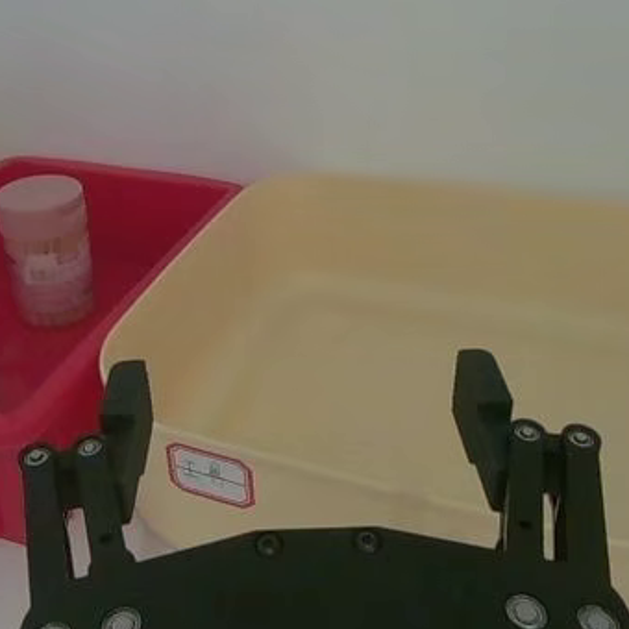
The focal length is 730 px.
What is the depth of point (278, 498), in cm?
23.6
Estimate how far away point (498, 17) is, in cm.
39.6
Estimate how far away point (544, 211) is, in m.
0.422
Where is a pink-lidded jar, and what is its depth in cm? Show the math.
Location: (41, 208)
Opposite edges: (36, 175), (58, 323)
Size in the image = √((58 − 36)² + (323 − 175)²) = 150 px
Physical size ≈ 8.9 cm
Distance = focal length × physical size ÷ size in the image = 730 × 8.9 ÷ 150 = 43.3 cm
